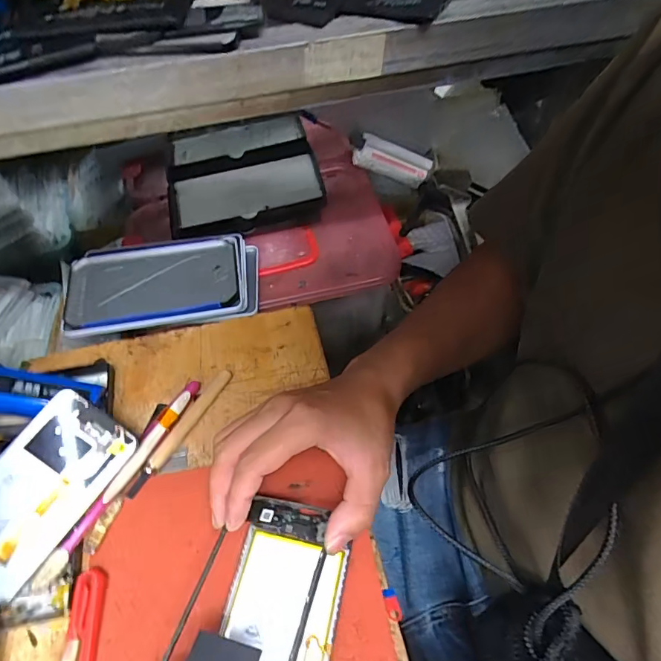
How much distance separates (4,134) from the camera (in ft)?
0.902

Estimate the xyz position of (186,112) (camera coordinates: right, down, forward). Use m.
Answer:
(-0.091, -0.135, 0.294)

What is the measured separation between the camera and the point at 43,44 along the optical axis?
264mm

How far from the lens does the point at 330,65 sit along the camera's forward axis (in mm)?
292

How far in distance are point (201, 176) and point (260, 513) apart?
0.426 meters

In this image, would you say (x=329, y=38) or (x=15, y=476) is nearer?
(x=329, y=38)

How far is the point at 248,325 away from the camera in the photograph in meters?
0.445

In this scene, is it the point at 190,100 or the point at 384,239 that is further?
the point at 384,239

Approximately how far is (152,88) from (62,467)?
266 mm

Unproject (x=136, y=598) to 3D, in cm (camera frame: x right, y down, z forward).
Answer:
(-13.5, 18.7, 29.7)

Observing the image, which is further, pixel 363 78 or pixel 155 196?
pixel 155 196

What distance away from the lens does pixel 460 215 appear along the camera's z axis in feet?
1.960

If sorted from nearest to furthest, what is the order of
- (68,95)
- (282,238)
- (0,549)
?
(68,95)
(0,549)
(282,238)

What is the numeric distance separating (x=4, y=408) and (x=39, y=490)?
0.255 feet

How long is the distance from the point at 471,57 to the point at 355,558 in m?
0.342

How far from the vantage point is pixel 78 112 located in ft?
0.903

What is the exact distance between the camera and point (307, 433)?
28.3 cm

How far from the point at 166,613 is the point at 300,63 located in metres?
0.365

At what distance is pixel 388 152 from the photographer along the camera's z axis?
59.0cm

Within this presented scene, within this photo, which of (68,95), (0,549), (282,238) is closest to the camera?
(68,95)

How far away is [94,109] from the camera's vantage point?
276 mm

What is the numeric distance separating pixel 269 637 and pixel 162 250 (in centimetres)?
39.6

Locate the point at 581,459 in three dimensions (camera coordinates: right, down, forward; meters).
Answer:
(0.176, 0.092, 0.323)
